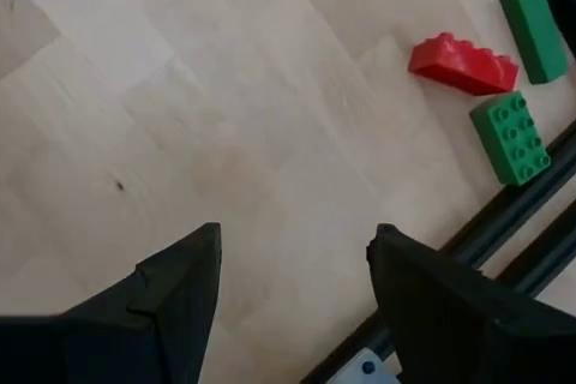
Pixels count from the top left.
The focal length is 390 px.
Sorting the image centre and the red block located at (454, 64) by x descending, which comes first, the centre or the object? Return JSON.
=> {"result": "the object"}
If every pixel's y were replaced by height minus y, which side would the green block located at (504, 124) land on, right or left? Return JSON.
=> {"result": "right"}
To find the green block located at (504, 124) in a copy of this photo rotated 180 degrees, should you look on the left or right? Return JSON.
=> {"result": "left"}
